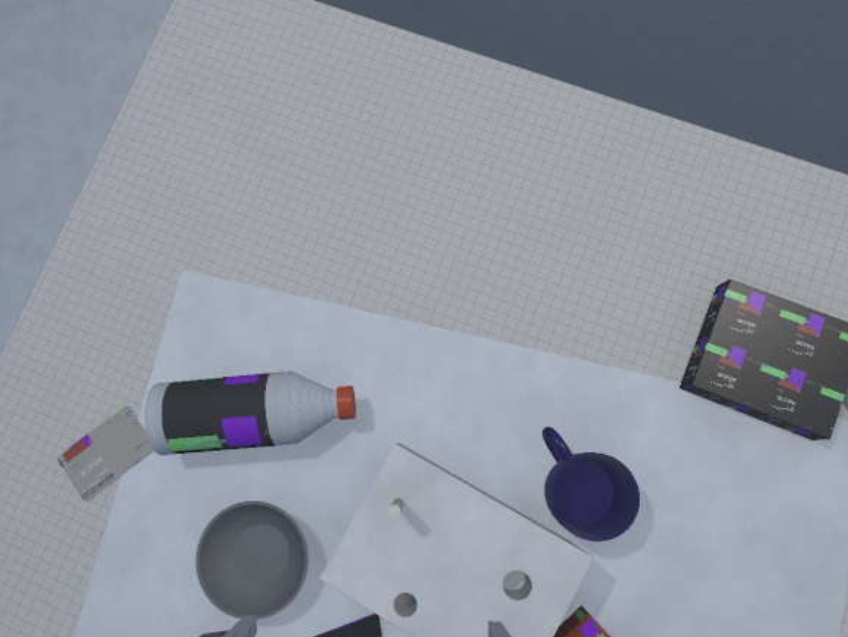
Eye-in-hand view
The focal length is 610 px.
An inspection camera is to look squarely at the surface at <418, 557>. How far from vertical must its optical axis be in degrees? 0
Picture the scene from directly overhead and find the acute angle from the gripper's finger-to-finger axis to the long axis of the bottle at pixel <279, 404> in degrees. 5
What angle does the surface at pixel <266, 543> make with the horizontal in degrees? 0
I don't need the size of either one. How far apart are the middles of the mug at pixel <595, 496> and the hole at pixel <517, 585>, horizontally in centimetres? 9
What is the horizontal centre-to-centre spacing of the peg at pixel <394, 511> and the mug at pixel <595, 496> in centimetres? 16
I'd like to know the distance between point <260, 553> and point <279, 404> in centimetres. 15
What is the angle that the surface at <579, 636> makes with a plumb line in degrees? 89
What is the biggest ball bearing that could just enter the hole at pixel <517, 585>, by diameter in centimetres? 2
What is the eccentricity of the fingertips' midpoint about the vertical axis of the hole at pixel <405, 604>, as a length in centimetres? 8
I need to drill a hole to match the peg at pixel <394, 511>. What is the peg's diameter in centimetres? 1
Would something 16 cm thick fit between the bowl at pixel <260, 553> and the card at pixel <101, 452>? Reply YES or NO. NO
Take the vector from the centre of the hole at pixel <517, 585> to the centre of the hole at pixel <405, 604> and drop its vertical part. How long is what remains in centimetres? 9
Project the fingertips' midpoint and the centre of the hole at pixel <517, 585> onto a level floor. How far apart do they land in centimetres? 10
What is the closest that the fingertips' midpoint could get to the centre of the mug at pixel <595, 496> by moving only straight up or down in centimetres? 15
